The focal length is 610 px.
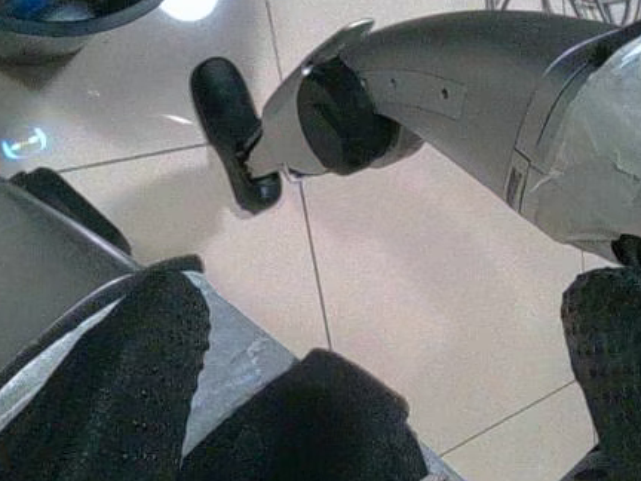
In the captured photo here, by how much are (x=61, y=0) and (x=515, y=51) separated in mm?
430

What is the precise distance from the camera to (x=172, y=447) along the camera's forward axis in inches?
3.26

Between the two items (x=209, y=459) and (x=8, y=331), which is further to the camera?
(x=8, y=331)

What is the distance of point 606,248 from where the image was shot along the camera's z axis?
238mm

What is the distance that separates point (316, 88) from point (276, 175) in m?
0.306

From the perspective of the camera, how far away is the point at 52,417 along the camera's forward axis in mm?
67

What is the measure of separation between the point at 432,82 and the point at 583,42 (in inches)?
3.20

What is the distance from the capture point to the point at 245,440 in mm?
126

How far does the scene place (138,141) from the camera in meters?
0.638

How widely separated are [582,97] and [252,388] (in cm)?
16.1

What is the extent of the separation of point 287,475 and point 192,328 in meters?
0.042

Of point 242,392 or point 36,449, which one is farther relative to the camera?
point 242,392

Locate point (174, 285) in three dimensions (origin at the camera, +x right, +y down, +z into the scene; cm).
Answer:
(-2.4, 0.7, 9.8)

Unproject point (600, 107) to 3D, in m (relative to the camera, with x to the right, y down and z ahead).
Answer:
(0.100, -0.047, 0.214)

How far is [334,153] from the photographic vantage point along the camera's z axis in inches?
15.86

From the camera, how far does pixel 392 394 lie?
133mm

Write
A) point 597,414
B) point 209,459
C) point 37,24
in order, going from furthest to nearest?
point 37,24
point 209,459
point 597,414

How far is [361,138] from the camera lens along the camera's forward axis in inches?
14.83

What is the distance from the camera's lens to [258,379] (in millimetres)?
142

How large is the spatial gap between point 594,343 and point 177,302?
0.066 m

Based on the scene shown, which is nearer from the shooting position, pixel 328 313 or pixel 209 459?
pixel 209 459

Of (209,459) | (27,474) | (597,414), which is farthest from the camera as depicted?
(209,459)

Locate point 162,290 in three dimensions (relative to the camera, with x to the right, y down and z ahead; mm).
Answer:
(-25, 8, 94)
